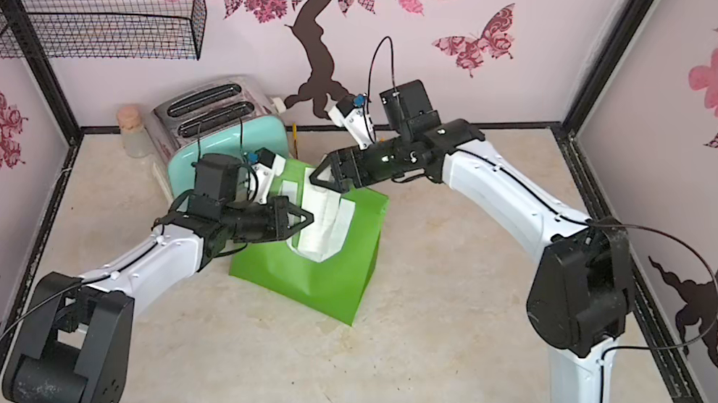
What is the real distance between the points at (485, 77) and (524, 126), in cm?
16.2
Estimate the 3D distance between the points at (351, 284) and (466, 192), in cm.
29.7
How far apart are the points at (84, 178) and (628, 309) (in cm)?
101.6
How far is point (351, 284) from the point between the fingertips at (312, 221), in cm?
12.2
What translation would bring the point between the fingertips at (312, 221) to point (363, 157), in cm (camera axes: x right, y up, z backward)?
7.7, 10.5, 6.9
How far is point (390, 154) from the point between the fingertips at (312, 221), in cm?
18.3
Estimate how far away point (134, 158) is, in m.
1.18
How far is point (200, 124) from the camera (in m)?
1.00
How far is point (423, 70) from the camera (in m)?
1.17
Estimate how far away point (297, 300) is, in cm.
90.1
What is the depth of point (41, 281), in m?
0.49
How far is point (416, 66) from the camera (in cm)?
117.3
